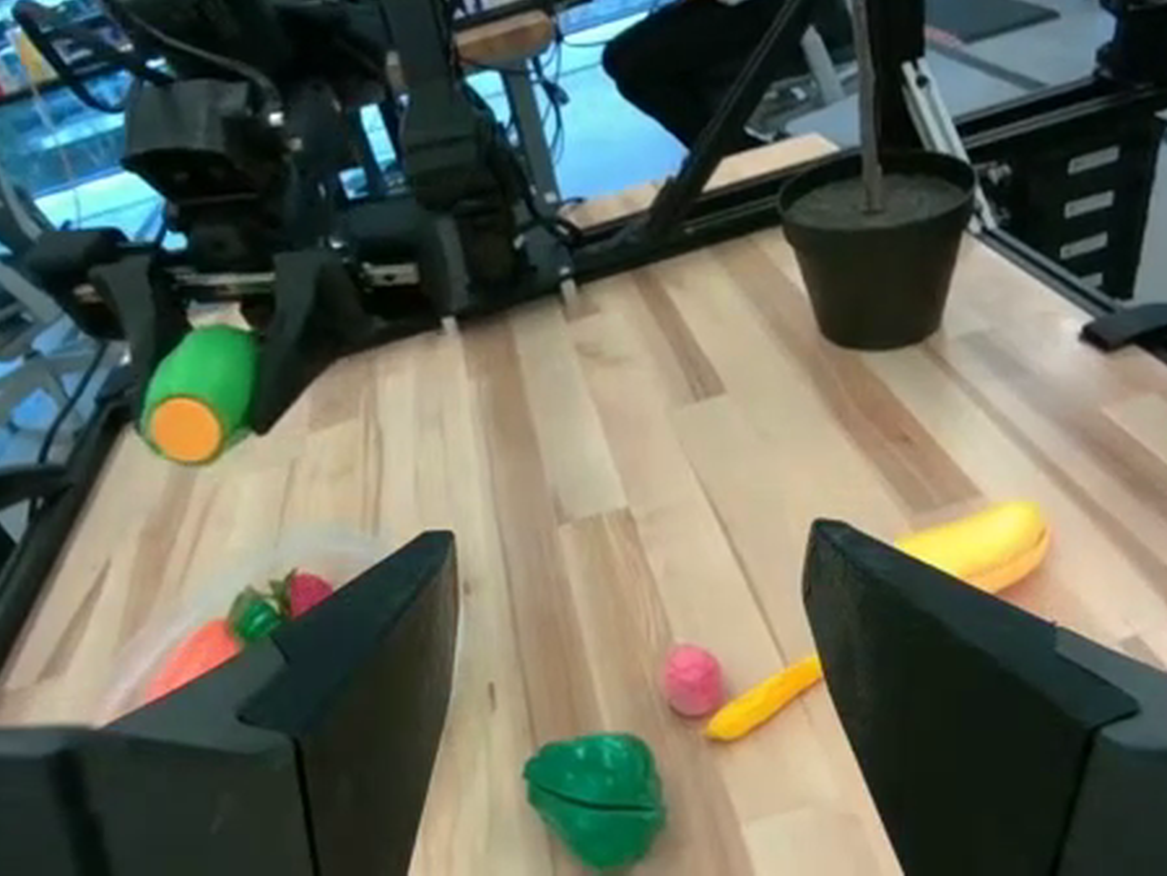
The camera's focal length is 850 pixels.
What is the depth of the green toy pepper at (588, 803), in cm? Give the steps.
Real span: about 4.6 cm
Opposite edges: (542, 813), (659, 790)
Span in the image = sqrt((659 - 542)^2 + (813 - 790)^2) = 119 px
Distance = focal length * real span / span in the image = 850 * 4.6 / 119 = 32.9 cm
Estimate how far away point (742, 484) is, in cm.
49.1
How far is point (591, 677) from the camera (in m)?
0.409
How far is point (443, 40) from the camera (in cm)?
62.2
